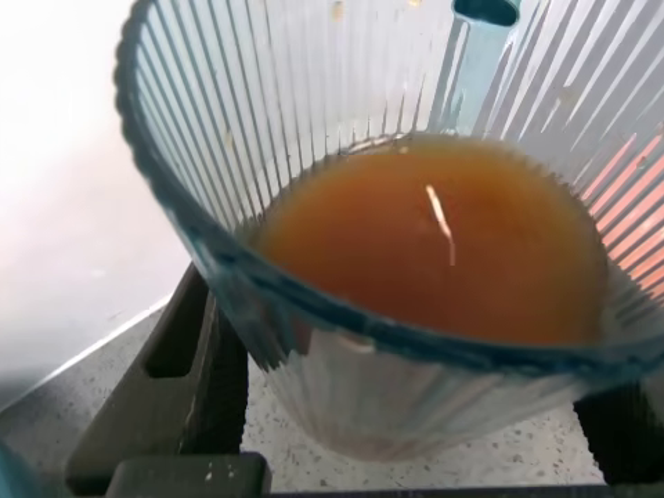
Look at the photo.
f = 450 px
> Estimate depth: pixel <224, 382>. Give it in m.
I'd estimate 0.083 m.
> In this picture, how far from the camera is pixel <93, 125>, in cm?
It's roughly 25.8 cm from the lens.
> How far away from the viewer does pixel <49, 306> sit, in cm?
I'd say 31.0 cm.
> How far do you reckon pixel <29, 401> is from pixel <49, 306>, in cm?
Roughly 8.0 cm.
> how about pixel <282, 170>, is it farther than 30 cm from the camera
no
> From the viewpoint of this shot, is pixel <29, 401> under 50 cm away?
yes
